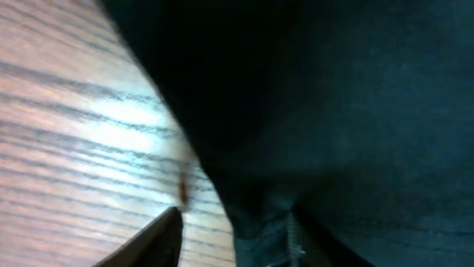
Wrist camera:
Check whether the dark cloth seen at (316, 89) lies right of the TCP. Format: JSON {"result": true}
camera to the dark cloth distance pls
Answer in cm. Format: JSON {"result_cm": 7.5}
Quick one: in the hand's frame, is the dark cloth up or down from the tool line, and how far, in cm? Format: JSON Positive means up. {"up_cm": 5.2}
